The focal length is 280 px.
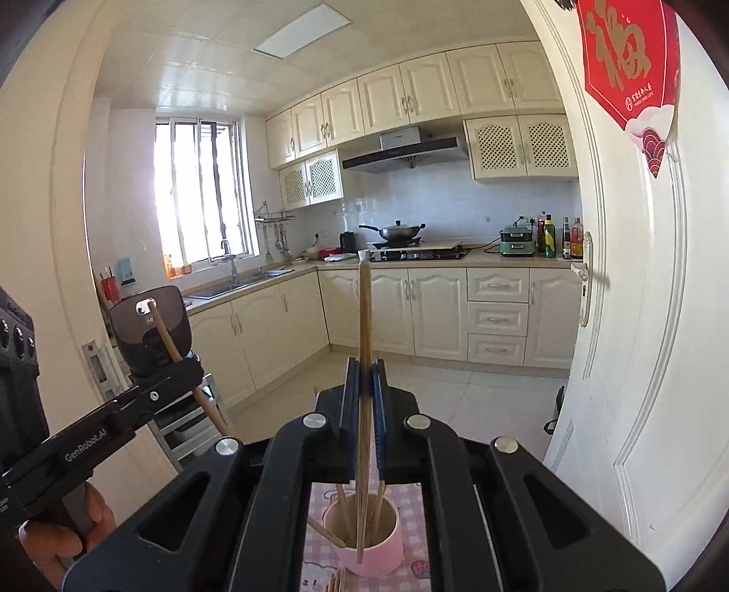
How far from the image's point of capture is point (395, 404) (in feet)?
0.296

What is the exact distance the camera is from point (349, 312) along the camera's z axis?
225.4 centimetres

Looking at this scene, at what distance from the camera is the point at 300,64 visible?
4.906 feet

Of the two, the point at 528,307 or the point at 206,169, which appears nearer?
the point at 528,307

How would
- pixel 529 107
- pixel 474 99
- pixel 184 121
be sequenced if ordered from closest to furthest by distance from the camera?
pixel 529 107 → pixel 474 99 → pixel 184 121

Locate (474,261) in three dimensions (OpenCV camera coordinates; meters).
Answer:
(0.687, -0.215, 1.643)

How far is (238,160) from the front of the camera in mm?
2246

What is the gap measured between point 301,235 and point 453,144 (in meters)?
1.832

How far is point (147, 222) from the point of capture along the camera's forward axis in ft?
4.947

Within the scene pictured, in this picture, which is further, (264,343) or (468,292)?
(264,343)

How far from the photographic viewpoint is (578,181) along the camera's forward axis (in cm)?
135.0

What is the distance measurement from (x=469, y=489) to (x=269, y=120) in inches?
120.40

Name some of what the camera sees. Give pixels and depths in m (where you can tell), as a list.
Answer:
- dark appliance (151,328): 0.673 m
- pink cup (378,560)

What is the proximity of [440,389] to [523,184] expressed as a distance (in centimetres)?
159.4

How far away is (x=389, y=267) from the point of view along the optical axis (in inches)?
76.71

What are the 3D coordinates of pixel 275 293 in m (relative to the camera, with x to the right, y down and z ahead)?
(-0.619, -0.017, 1.927)

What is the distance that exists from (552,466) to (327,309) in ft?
6.549

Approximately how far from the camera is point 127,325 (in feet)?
2.019
